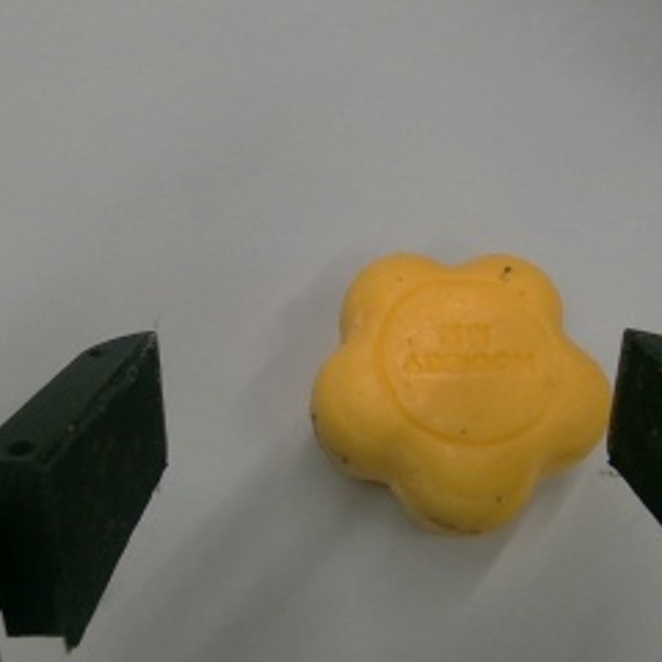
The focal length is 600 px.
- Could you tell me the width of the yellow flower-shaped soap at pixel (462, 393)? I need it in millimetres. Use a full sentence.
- The width of the yellow flower-shaped soap at pixel (462, 393) is 59 millimeters.
